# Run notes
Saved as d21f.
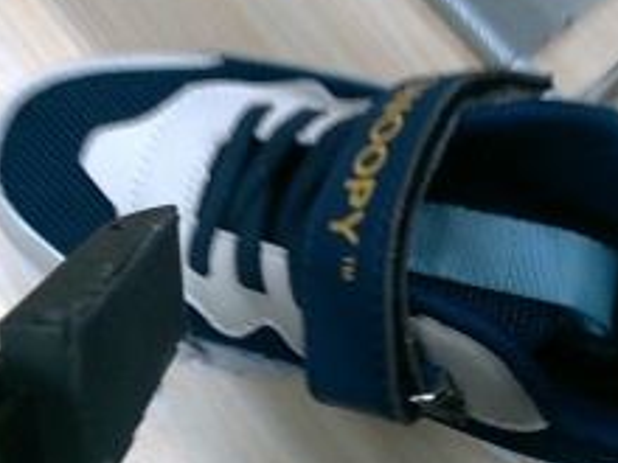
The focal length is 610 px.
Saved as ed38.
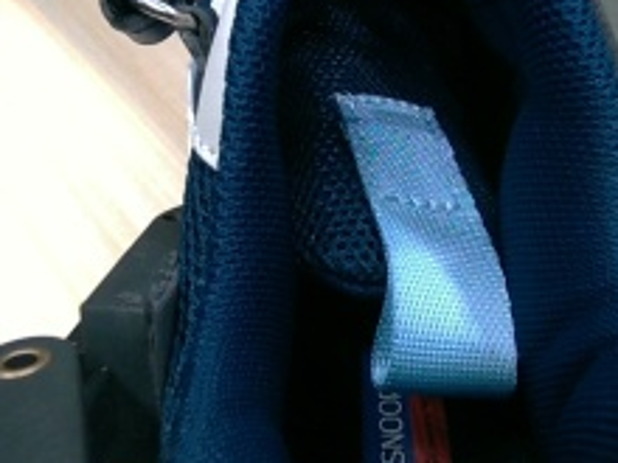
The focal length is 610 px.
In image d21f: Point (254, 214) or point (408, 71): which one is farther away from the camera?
point (408, 71)
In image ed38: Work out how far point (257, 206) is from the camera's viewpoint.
7.3 centimeters
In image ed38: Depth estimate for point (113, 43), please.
27.4 centimeters
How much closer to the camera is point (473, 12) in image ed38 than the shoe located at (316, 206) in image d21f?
2.4 centimeters
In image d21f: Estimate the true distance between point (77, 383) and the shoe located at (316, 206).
5.3 centimeters
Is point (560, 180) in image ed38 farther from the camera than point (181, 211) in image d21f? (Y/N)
N
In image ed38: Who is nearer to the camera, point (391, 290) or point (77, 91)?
point (391, 290)
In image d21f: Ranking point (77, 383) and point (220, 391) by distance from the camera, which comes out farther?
point (220, 391)
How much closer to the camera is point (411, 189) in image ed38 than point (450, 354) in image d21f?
2.2 centimeters
